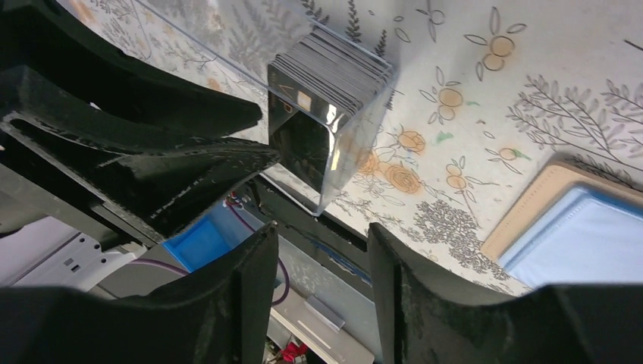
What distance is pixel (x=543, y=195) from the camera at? 171 millimeters
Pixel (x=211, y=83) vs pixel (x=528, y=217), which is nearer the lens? pixel (x=528, y=217)
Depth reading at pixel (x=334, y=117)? 168 millimeters
